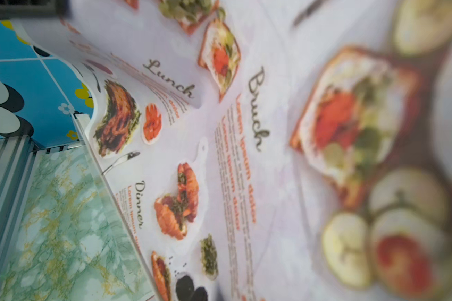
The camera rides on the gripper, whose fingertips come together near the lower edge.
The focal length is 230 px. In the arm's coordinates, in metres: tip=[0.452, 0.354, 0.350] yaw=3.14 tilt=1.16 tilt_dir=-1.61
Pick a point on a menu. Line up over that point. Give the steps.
Menu: at (293, 165)
Going straight down, the gripper lands at: (247, 300)
Error right in the picture ≈ 0.009 m
Error up in the picture ≈ 0.022 m
Picture right, in the arm's axes = (cos(yaw), sin(yaw)) = (cos(3.14), sin(3.14)) = (-1.000, 0.002)
Picture up, in the arm's axes = (-sin(yaw), cos(yaw)) = (-0.002, -1.000)
Move = error right × picture right + error up × picture up = 0.009 × (-1.000, 0.002) + 0.022 × (-0.002, -1.000) = (-0.009, -0.022) m
Goal = tip + move = (0.452, 0.354) + (-0.009, -0.022) = (0.443, 0.332) m
Length of the move = √((-0.009)² + (-0.022)²) = 0.024 m
Lined up to begin with (within 0.02 m)? 0.024 ≥ 0.02, so no
